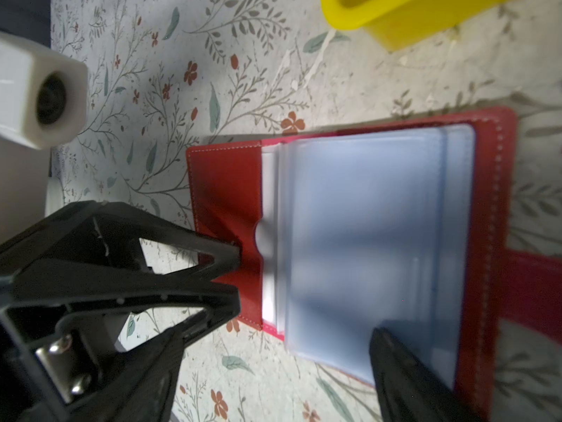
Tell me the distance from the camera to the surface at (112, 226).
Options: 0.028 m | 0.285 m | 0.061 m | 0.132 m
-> 0.132 m
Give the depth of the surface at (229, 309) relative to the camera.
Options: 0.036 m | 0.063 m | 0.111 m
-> 0.111 m
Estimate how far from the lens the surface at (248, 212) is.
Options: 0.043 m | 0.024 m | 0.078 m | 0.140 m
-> 0.140 m
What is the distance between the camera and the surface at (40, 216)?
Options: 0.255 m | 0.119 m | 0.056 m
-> 0.119 m
